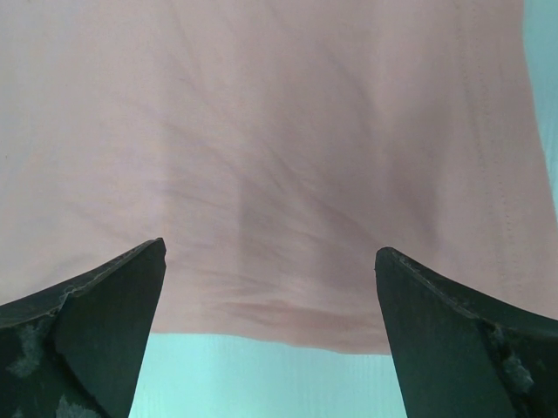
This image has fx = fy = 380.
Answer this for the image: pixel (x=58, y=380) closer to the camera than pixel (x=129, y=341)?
yes
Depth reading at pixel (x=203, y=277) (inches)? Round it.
9 in
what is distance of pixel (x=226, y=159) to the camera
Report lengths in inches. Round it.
9 in
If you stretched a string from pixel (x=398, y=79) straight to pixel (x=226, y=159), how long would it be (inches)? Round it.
4 in
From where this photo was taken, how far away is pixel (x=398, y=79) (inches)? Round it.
7 in
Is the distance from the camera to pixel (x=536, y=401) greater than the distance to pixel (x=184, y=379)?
no
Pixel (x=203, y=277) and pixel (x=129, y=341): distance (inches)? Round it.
5 in
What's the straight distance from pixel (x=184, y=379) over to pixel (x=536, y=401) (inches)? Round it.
9 in
